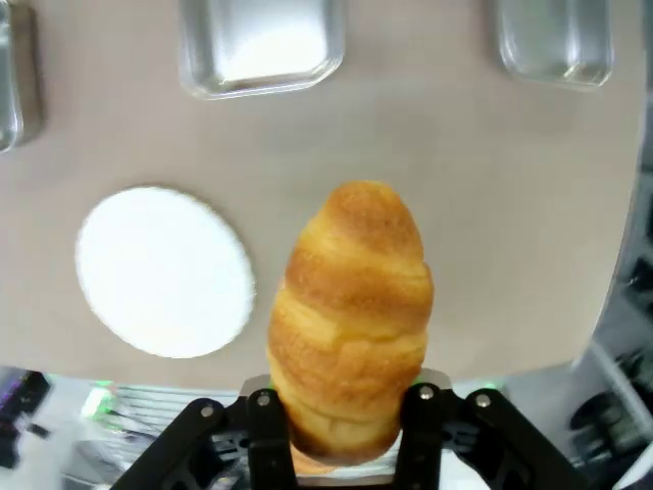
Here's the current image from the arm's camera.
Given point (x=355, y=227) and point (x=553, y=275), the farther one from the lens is point (x=553, y=275).
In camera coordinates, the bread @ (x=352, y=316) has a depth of 3.7 inches.
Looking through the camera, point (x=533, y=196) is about 14.0 inches away.
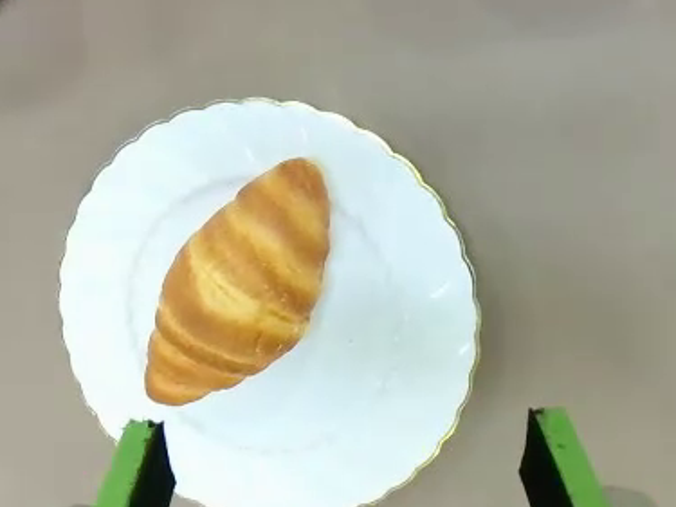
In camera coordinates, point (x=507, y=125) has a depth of 11.7 inches.
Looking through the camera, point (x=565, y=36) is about 11.2 inches away.
